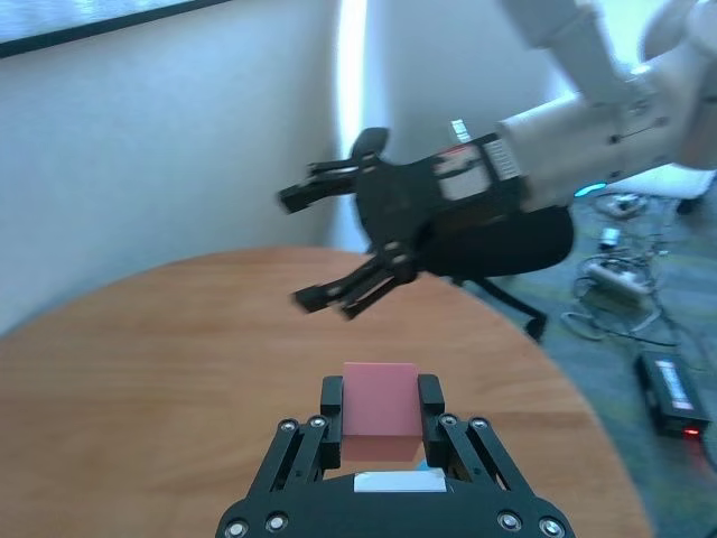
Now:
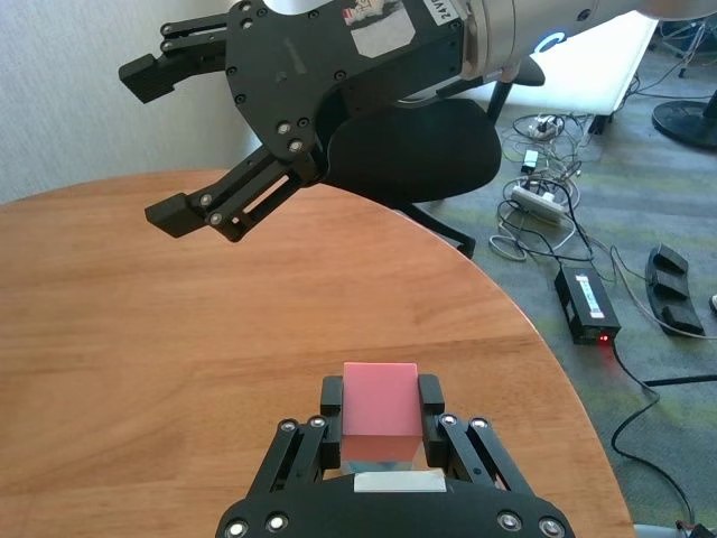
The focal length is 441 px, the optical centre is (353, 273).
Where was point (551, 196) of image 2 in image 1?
[631, 276]
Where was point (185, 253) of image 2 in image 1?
[293, 317]
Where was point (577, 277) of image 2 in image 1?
[659, 362]
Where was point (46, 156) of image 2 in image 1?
[181, 226]
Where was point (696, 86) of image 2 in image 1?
out of view
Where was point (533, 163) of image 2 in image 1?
[612, 241]
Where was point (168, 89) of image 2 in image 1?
[306, 205]
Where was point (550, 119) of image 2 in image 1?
[632, 197]
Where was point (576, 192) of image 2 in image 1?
[659, 273]
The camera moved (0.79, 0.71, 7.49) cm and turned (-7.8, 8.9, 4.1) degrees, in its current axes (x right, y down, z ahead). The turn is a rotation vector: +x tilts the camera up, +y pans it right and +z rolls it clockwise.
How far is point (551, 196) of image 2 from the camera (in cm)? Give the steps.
Same point in image 1: (631, 276)
Lens distortion: small
With the camera's turn undone = (631, 276) rotated by (7.8, -8.9, -4.1) degrees = (543, 201)
Shift in x = 543 − 551 = -8 px, too small to triangulate
Depth ≈ 155.7 cm
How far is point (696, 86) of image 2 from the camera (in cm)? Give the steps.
Same point in image 1: out of view, so can't triangulate
Depth ≈ 234.8 cm
